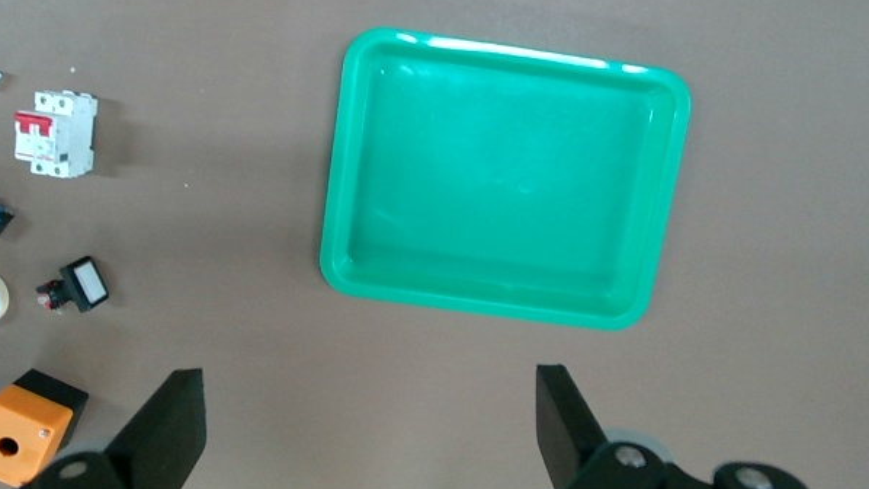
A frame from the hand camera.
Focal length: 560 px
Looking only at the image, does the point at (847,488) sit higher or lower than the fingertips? Lower
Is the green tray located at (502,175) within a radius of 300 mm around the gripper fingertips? No
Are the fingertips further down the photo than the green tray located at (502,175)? Yes
